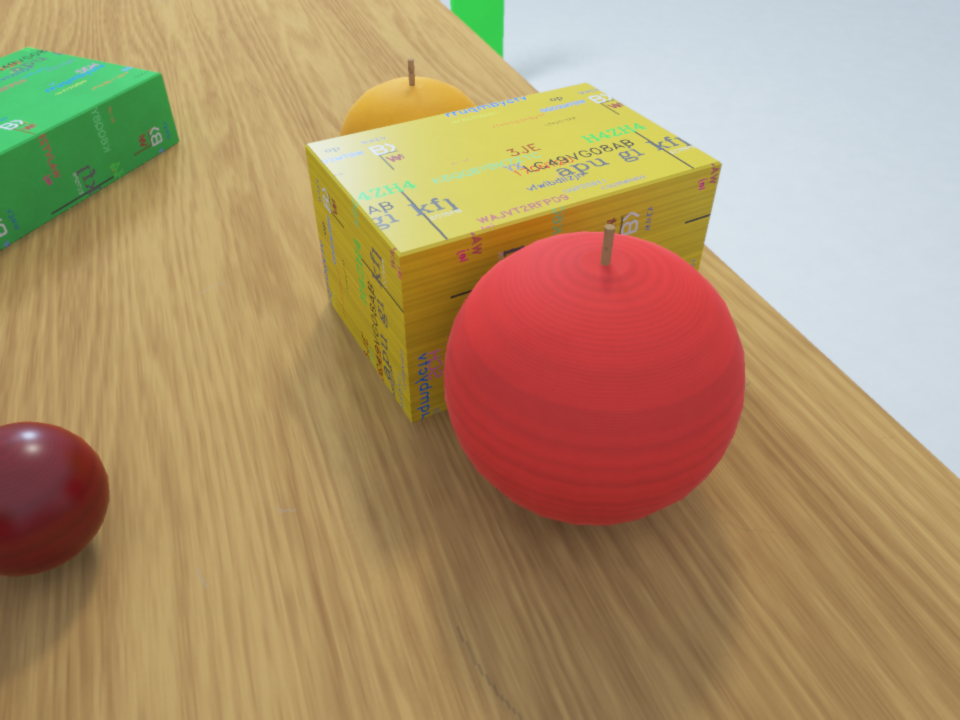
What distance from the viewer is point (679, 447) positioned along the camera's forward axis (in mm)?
183

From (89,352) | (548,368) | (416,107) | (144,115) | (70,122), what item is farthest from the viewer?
(144,115)

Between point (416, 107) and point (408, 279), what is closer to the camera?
point (408, 279)

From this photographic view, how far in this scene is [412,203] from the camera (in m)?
0.232

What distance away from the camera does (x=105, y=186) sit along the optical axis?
0.371m

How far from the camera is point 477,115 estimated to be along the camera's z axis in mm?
279

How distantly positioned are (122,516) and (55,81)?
0.254m

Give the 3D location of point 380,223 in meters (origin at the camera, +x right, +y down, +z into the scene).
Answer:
(-0.028, -0.039, 0.223)

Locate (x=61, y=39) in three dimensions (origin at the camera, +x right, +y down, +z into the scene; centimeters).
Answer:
(-28.1, -21.5, 52.6)

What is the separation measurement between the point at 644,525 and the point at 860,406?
0.094 meters

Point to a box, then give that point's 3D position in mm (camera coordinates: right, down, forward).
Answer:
(484, 206), at (1, -45, 231)

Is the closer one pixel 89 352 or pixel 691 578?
pixel 691 578

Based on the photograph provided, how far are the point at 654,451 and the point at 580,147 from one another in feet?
0.399

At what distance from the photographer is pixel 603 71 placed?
264.0cm

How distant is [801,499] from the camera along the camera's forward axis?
0.758 ft

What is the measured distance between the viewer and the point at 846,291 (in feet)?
5.535

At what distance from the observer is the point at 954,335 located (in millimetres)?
1574

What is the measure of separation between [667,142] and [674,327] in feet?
0.349
